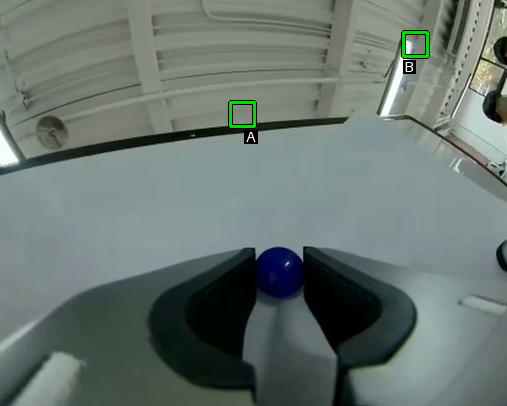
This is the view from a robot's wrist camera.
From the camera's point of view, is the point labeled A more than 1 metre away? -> yes
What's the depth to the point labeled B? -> 1.33 metres
